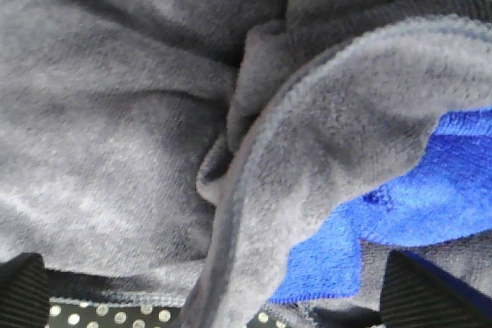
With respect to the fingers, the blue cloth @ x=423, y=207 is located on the right.
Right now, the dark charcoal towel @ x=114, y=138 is 6.2 cm from the gripper tips.
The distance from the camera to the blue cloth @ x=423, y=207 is 15.8 cm.
